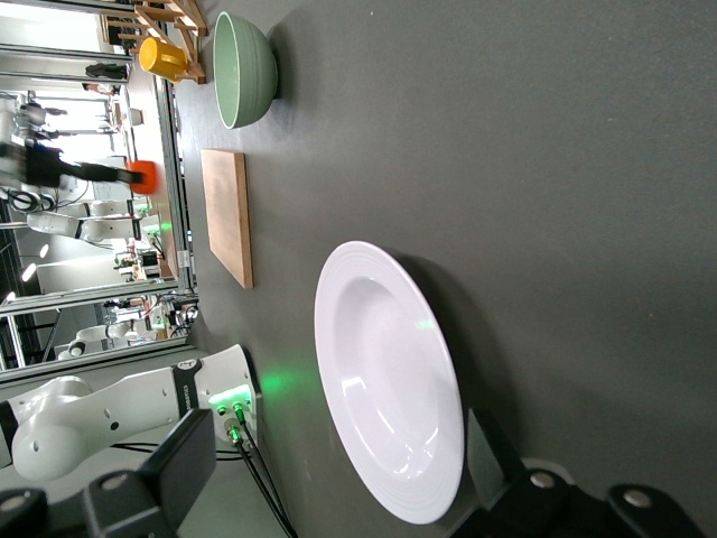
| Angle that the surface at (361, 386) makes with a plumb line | 68 degrees |
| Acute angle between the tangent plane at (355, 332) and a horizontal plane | 27 degrees |
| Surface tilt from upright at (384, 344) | 87 degrees |
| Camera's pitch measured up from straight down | 63 degrees |
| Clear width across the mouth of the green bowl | 12.6 cm |
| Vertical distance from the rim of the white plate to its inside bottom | 2.9 cm |
